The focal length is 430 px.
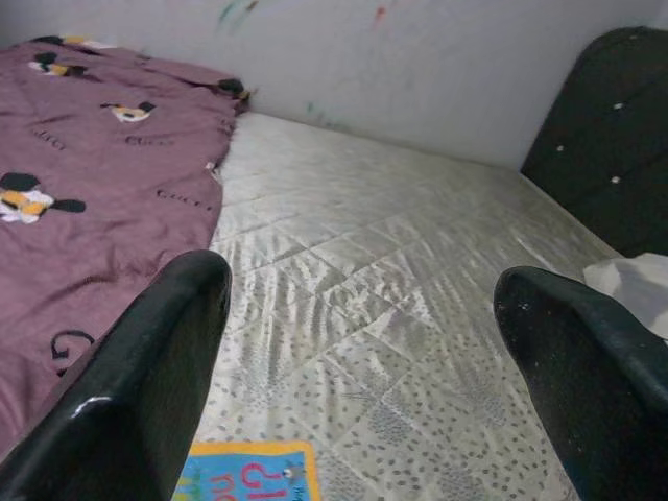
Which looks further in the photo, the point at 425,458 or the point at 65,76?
the point at 65,76

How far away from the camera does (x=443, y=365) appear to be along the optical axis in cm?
60.2

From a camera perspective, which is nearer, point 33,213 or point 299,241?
point 33,213

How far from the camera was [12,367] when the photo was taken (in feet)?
1.185

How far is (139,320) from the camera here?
0.224ft

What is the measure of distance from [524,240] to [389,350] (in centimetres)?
66.3

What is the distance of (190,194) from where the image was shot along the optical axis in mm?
771

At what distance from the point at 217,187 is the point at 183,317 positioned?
31.56 inches

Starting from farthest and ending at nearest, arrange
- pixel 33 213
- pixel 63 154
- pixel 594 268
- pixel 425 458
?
pixel 594 268 > pixel 63 154 > pixel 33 213 > pixel 425 458

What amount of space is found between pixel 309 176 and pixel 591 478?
1006 millimetres

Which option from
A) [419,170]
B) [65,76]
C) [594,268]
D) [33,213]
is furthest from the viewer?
[419,170]

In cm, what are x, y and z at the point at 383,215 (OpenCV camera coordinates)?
(10.9, -7.8, 97.6)

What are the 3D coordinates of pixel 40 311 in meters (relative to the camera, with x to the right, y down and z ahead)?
(-0.328, 0.069, 0.464)

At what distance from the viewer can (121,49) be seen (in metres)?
1.217

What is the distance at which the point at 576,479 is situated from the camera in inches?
2.82

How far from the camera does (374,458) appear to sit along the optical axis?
1.483ft

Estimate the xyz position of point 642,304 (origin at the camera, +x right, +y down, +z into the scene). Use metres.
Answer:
(0.546, 0.098, 0.745)

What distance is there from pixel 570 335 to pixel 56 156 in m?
0.904

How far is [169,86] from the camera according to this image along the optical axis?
3.825ft

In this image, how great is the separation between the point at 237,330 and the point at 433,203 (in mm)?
732

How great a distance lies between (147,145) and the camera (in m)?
0.885

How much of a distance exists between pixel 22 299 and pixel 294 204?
52.4 cm

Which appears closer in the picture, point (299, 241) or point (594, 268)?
point (299, 241)
